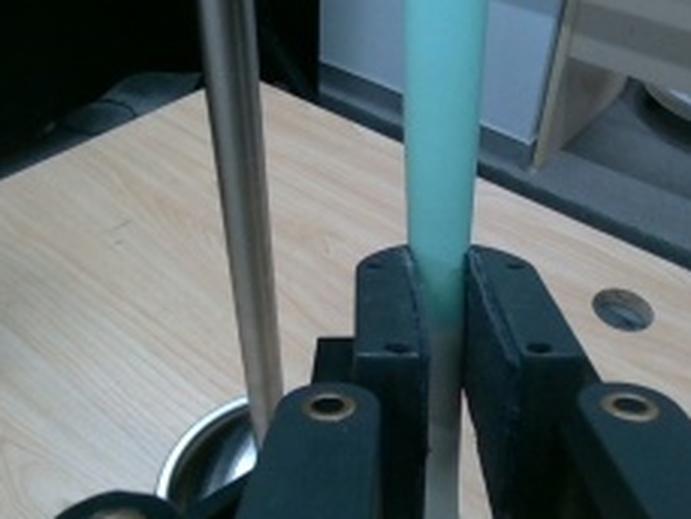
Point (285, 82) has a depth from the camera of 181 centimetres.
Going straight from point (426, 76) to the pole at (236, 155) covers 17 centimetres.
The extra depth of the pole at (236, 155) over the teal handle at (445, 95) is 16 centimetres.
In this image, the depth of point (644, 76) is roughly 149 centimetres.
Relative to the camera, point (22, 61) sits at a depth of 161 centimetres.
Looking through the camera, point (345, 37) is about 195 centimetres away.
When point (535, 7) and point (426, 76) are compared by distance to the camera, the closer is point (426, 76).
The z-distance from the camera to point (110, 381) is 48 centimetres.
